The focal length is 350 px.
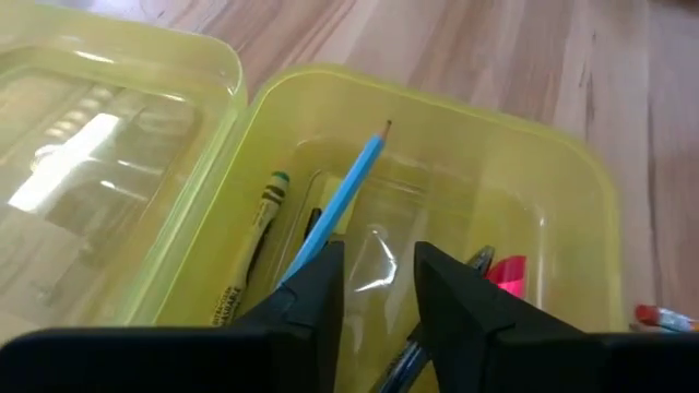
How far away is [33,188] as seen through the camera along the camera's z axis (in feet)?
0.474

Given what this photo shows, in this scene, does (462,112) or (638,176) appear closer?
(462,112)

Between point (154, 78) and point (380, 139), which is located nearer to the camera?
point (380, 139)

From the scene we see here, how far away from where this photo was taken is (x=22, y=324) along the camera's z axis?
0.408ft

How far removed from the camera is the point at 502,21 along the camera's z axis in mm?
227

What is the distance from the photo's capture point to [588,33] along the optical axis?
234 mm

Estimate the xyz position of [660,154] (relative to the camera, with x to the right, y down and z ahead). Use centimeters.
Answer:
(17.5, -2.6, 19.8)

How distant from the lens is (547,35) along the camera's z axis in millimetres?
228

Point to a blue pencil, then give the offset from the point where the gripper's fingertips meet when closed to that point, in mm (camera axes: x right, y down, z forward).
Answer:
(348, 191), offset (-11, -22, 33)

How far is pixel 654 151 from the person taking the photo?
19.8 centimetres

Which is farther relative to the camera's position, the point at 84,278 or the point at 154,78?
the point at 154,78

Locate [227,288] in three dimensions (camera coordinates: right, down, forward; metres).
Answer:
(-0.047, 0.033, 0.133)

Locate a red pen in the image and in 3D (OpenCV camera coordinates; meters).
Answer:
(505,271), at (0.061, 0.029, 0.141)

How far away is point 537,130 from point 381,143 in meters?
0.064

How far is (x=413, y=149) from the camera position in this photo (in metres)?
0.167

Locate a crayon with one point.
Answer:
(255, 236)

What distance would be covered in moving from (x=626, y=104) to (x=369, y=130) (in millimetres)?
167

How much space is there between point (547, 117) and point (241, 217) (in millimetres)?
174

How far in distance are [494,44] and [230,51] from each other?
0.512 ft

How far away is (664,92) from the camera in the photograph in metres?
0.220
